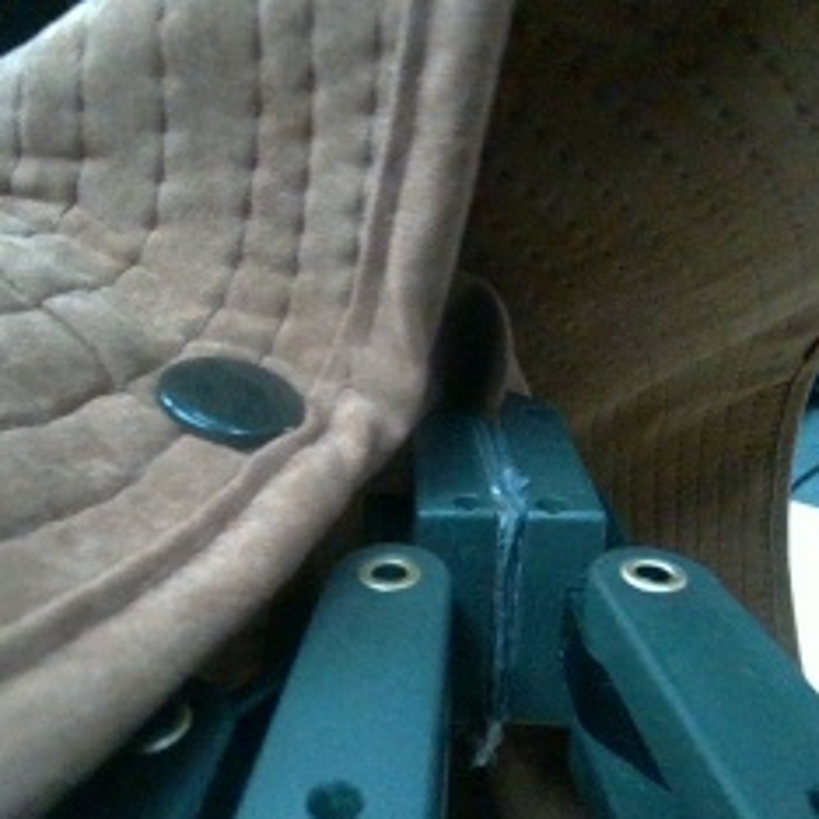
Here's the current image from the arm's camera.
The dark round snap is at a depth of 8.3 cm.
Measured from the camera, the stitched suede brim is 7.0 cm away.
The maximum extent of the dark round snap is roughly 1.5 cm.
